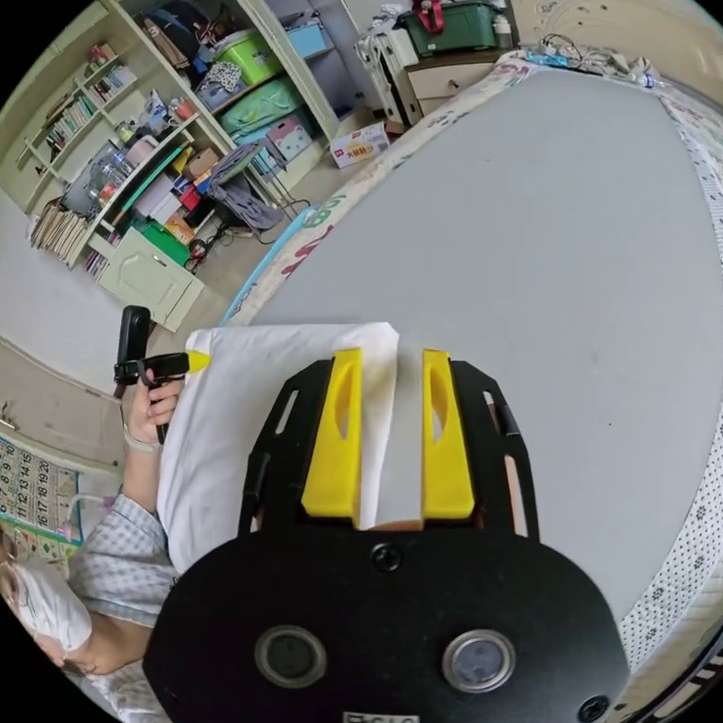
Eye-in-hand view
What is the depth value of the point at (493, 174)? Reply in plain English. The point at (493, 174) has a depth from the camera of 10.8 inches.
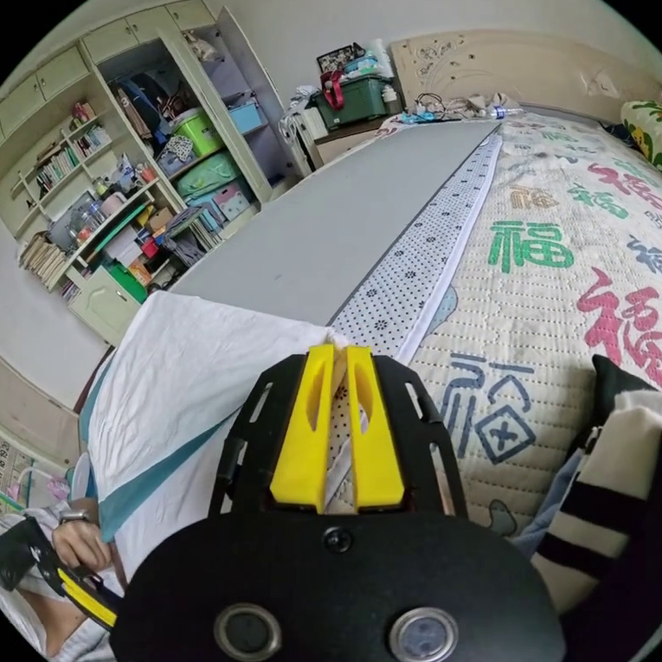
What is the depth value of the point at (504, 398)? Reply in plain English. The point at (504, 398) has a depth from the camera of 5.9 inches.
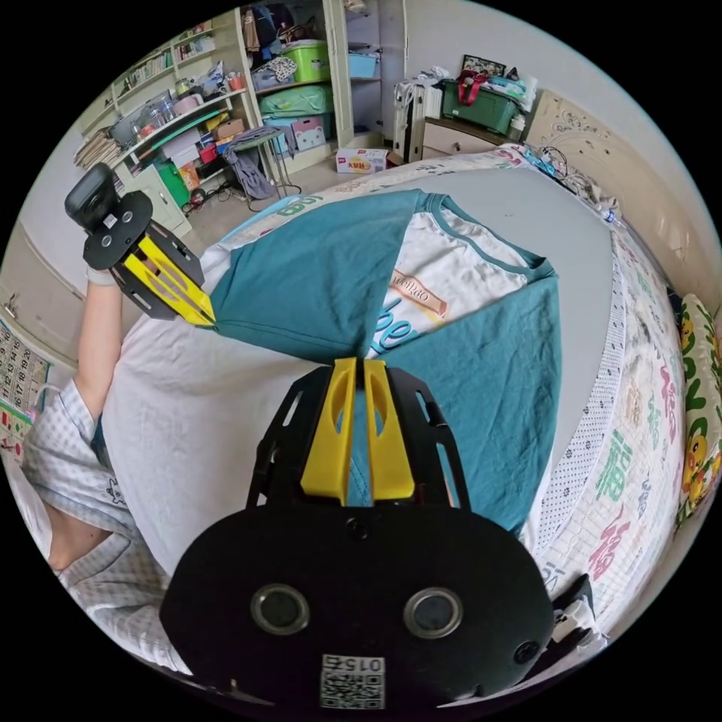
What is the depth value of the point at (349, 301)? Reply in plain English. The point at (349, 301) has a depth from the camera of 9.0 inches.
